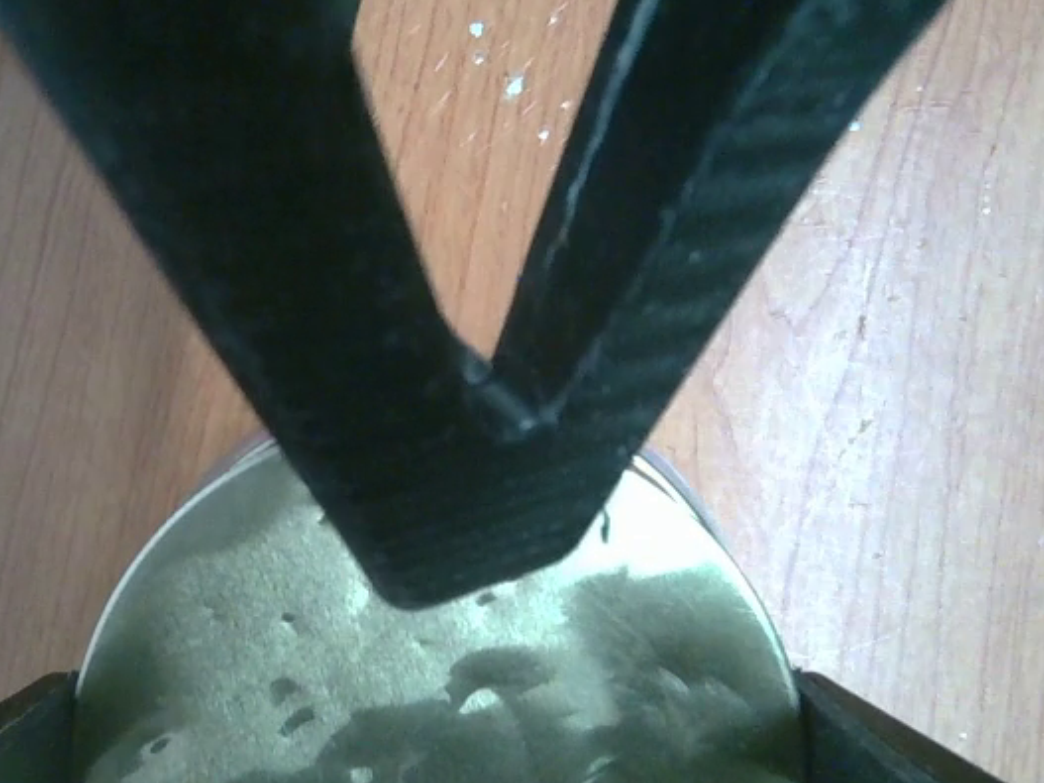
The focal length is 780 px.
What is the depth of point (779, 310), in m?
0.16
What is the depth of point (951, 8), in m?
0.17
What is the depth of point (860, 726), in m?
0.07
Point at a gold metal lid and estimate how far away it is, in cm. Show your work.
Pixel: (569, 738)
Endpoints: (80, 680), (791, 680)
Apparent size = 791 − 80 = 711 px
True size ≈ 7.7 cm
Depth = focal length × true size ÷ apparent size = 780 × 7.7 ÷ 711 = 8.4 cm
